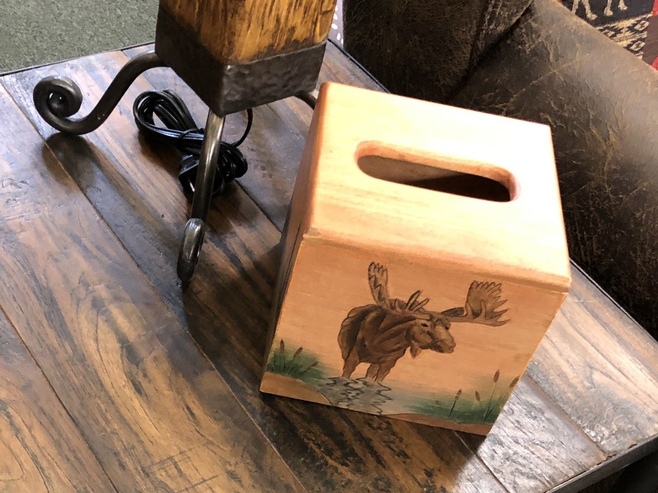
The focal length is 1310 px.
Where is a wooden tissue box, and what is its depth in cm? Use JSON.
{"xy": [416, 261], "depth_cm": 72.6}
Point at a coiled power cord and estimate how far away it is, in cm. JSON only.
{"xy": [188, 138], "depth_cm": 95.4}
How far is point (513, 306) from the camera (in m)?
0.739
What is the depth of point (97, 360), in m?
0.814
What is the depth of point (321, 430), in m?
0.803
